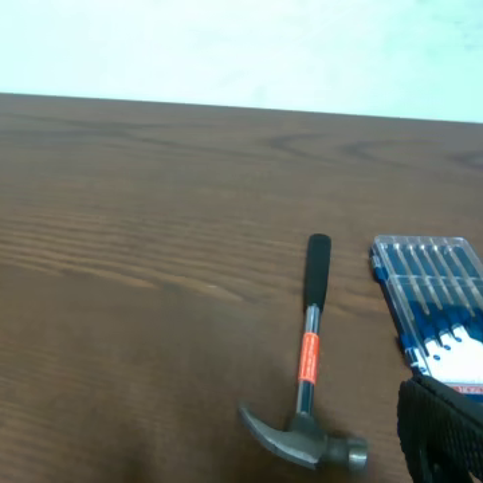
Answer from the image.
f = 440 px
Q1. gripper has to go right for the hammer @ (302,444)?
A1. yes

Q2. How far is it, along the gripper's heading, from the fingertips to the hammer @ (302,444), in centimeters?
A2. Approximately 8 centimeters.

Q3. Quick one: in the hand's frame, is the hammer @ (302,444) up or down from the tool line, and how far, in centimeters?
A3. Down: 11 centimeters.

